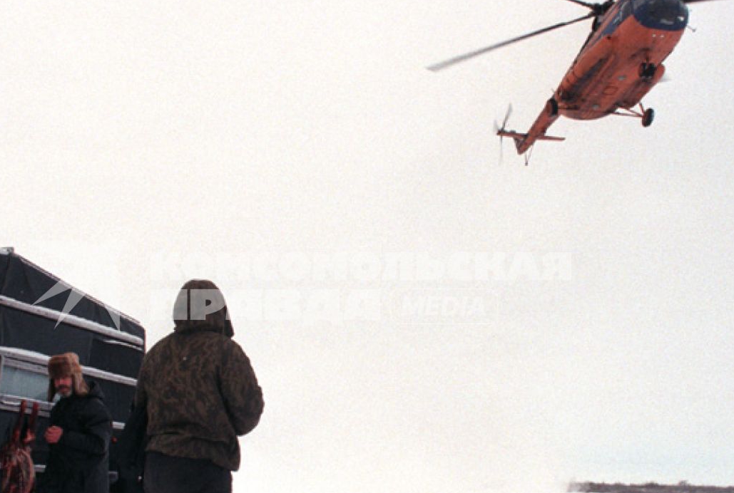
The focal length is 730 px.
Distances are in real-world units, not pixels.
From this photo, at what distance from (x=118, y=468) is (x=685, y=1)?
11.8 m

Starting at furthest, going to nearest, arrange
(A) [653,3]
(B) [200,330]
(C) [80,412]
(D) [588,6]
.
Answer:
(D) [588,6] → (A) [653,3] → (C) [80,412] → (B) [200,330]

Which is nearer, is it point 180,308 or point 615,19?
point 180,308

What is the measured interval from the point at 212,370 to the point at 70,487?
8.13 feet

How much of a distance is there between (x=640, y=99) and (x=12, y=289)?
1096 centimetres

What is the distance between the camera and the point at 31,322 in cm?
735

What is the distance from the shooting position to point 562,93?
564 inches

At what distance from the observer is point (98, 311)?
329 inches

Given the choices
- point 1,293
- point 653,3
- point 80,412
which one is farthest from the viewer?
point 653,3

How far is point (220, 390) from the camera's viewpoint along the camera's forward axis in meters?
3.92

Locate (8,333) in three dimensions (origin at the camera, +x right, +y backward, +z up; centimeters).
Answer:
(-361, -704, -88)

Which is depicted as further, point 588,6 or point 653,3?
point 588,6

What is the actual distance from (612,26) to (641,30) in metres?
0.74

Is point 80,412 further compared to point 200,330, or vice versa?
point 80,412

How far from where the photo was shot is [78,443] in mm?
5555

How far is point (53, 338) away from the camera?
761cm

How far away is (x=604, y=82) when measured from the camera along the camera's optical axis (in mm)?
13488

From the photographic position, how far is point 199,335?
4068 millimetres

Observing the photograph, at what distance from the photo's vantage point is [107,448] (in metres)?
5.62

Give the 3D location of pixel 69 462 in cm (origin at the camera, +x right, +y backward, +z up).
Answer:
(-235, -551, -171)

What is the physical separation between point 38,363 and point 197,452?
14.4ft

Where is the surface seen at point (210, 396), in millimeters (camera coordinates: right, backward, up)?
(-849, -3860, -815)

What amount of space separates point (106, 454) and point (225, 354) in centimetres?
248
